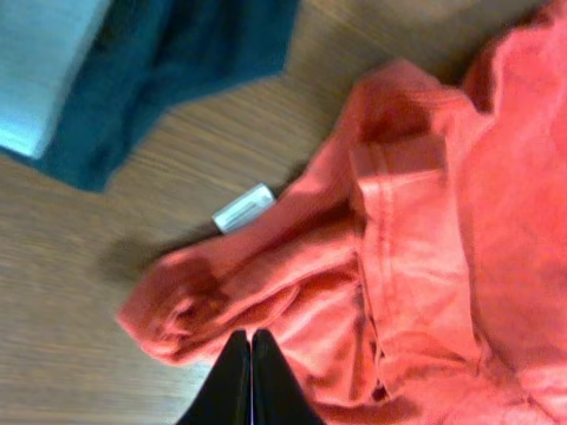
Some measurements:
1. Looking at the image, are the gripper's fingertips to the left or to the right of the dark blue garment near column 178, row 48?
right
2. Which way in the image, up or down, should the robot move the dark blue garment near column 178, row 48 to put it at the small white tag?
down
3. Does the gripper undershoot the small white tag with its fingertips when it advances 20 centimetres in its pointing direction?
no
